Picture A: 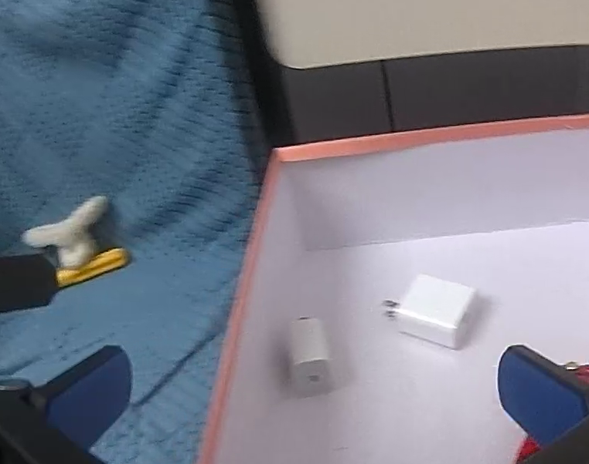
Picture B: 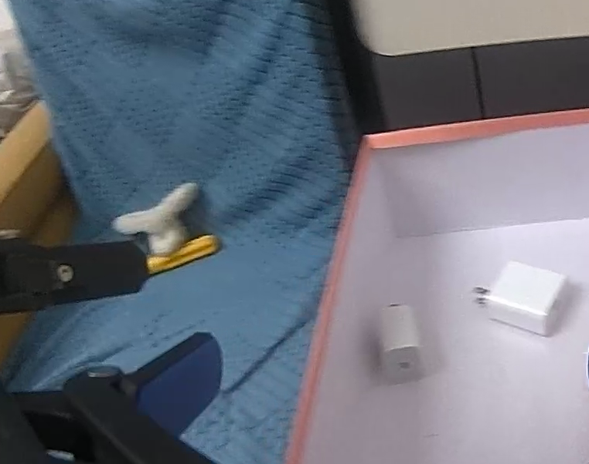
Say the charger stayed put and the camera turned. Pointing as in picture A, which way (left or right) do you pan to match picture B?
left
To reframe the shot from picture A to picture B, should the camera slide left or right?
left
